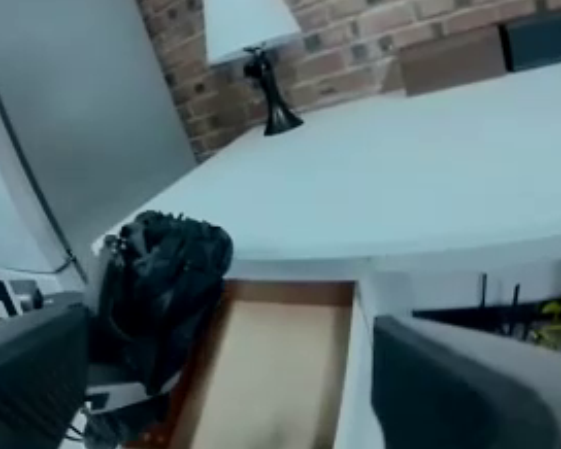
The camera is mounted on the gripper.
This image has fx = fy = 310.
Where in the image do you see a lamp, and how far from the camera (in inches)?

x=248, y=25, 20.3 inches

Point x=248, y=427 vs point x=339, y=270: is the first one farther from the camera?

Yes

